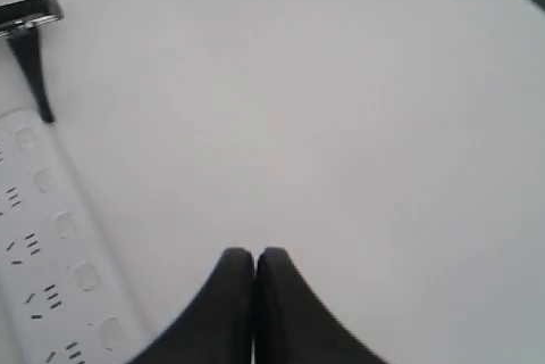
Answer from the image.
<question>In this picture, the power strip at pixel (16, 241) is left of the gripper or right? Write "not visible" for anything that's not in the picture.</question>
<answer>Left for the power strip at pixel (16, 241).</answer>
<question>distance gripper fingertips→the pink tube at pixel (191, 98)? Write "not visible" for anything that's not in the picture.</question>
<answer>not visible</answer>
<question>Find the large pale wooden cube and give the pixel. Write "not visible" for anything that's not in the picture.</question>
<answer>not visible</answer>
